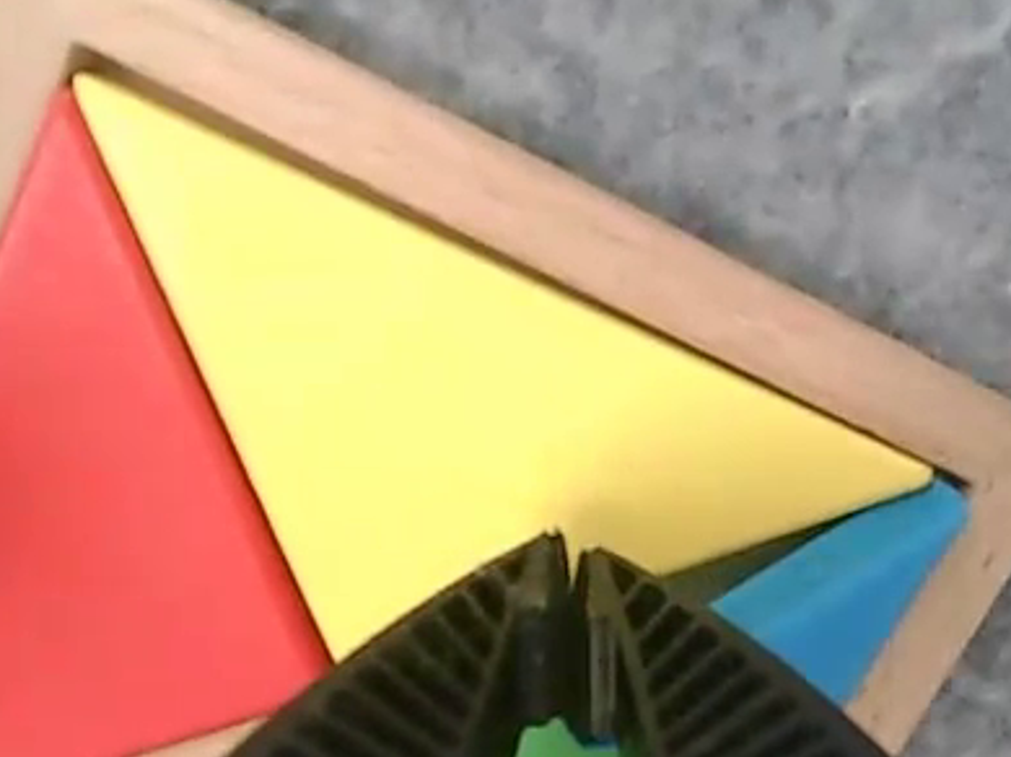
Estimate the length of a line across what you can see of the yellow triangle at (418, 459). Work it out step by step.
True size: about 4.8 cm
Endpoints: (329, 651), (507, 268)
Apparent size = sqrt((507 - 329)^2 + (651 - 268)^2) = 422 px
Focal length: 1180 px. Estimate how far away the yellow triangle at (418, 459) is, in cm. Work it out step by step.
Depth = focal length * true size / apparent size = 1180 * 4.8 / 422 = 13.4 cm
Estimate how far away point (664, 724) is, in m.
0.099
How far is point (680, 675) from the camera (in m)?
0.106
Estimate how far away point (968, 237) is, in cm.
13.1
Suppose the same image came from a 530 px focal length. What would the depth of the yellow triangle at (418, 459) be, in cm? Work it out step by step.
Depth = focal length * true size / apparent size = 530 * 4.8 / 422 = 6.0 cm
